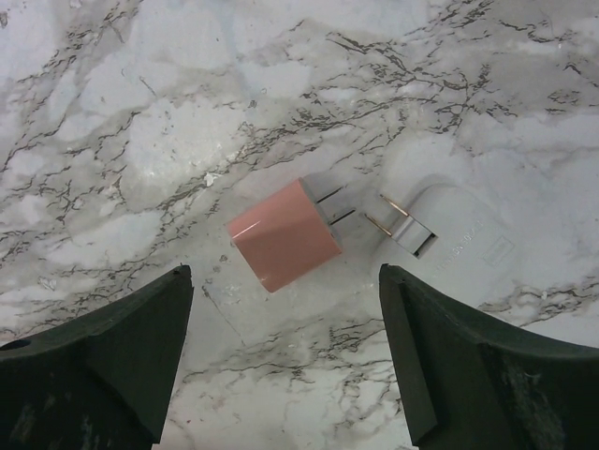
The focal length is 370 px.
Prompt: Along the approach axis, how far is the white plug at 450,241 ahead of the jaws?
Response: approx. 29 millimetres

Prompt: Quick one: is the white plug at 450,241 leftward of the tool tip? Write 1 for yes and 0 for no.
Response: 0

